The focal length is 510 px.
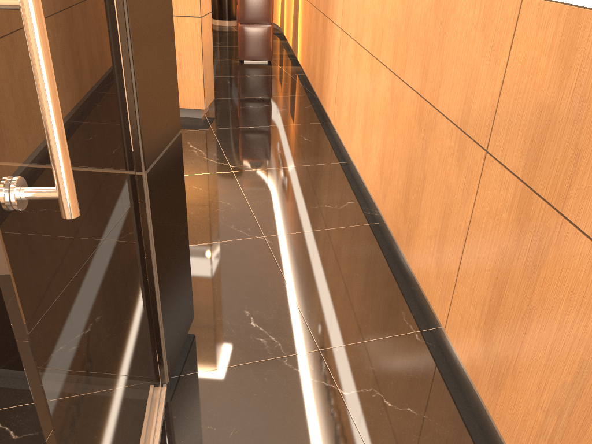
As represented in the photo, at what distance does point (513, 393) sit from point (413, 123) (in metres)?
1.40

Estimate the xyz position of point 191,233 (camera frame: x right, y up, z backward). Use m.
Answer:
(-0.63, -0.07, -3.07)

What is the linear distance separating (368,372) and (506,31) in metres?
1.39

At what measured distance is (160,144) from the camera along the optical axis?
65.6 inches

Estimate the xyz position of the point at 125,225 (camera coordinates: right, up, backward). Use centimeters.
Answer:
(-46, -1, -138)

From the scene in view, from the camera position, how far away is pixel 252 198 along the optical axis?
3.52 m

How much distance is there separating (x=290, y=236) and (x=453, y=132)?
128 centimetres

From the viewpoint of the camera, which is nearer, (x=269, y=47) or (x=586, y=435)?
(x=586, y=435)

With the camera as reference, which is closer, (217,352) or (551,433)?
(551,433)

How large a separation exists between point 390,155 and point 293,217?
2.45ft

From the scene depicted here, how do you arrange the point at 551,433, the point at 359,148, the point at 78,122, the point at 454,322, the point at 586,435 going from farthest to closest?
1. the point at 359,148
2. the point at 454,322
3. the point at 551,433
4. the point at 586,435
5. the point at 78,122

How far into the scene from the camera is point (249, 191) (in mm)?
3614

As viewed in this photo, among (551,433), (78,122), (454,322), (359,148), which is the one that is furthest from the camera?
(359,148)

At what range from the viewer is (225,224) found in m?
3.19

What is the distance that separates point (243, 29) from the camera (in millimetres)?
7053

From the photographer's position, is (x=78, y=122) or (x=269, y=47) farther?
(x=269, y=47)

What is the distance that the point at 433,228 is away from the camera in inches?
92.3

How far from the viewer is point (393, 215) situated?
9.59 ft

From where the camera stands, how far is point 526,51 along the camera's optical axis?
158 cm

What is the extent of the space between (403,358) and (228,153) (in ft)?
8.31

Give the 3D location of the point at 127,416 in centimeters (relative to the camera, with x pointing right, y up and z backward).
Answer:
(-45, -52, -137)

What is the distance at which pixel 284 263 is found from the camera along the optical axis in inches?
111

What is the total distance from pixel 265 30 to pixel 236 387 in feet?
19.8
